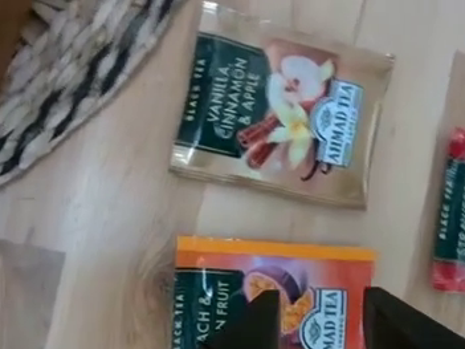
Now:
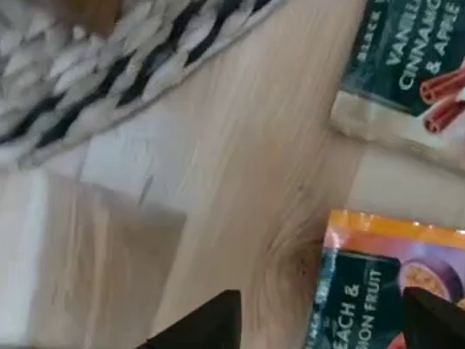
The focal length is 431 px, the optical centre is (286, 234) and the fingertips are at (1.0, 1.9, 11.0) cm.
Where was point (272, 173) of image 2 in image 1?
[131, 213]
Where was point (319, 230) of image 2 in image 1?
[173, 254]
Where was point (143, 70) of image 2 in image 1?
[18, 146]
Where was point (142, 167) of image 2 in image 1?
[25, 219]
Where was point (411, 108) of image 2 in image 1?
[233, 151]
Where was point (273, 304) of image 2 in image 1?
[144, 320]
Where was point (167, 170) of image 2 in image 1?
[46, 220]
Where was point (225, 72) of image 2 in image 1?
[86, 141]
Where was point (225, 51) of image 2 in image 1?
[84, 125]
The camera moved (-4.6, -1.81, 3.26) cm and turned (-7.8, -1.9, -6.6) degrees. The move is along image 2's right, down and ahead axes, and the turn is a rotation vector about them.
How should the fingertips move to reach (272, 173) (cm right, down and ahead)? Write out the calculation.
Same point in image 1: (131, 213)
Lens distortion: small
With the camera's turn undone = (131, 213) rotated by (7.8, 1.9, 6.6) degrees = (151, 137)
Disparity in x = 151 - 272 = -121 px
Pixels from centre = 151 - 286 = -135 px
Depth = (focal length * move right - pixels from centre * move ahead) / disparity = (431 * (-4.6) - (-135) * 3.26) / (-121) = (-1982.6 - (-440.1)) / (-121) = -1542.5 / (-121) = 12.7 cm
Right of the camera = (x - centre x) * depth / focal length = (272 - 286) * 12.7 / 431 = -0.4 cm
Down from the camera = (y - centre y) * depth / focal length = (173 - 234) * 12.7 / 431 = -1.8 cm
From the fingertips = (right, down, depth) - fingertips = (-0.4, -1.8, 12.7) - (1.0, 1.9, 11.0) = (-1.4, -3.7, 1.7) cm
Would the fingertips close on that exact spot? no
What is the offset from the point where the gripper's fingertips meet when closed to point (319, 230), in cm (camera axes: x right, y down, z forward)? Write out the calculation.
Same point in image 1: (173, 254)
Lens distortion: small
With the camera's turn undone = (173, 254) rotated by (7.8, 1.9, 6.6) degrees = (189, 183)
Disparity in x = 189 - 319 = -130 px
Pixels from centre = 189 - 286 = -97 px
Depth = (focal length * move right - pixels from centre * move ahead) / disparity = (431 * (-4.6) - (-97) * 3.26) / (-130) = (-1982.6 - (-316.22)) / (-130) = -1666.38 / (-130) = 12.8 cm
Right of the camera = (x - centre x) * depth / focal length = (319 - 286) * 12.8 / 431 = 1.0 cm
Down from the camera = (y - centre y) * depth / focal length = (230 - 234) * 12.8 / 431 = -0.1 cm
From the fingertips = (right, down, depth) - fingertips = (1.0, -0.1, 12.8) - (1.0, 1.9, 11.0) = (0.0, -2.0, 1.8) cm
Would the fingertips close on that exact spot? no
